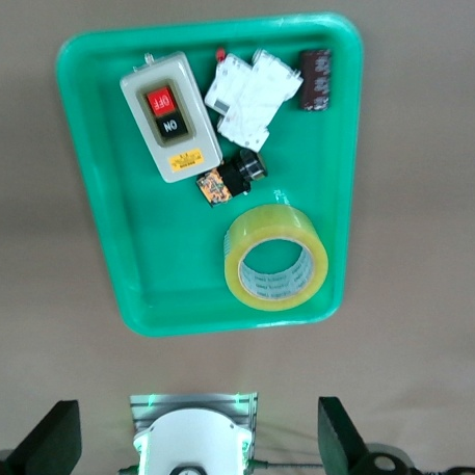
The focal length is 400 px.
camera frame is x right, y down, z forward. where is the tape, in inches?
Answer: (2.6, 1.6, 18.1)
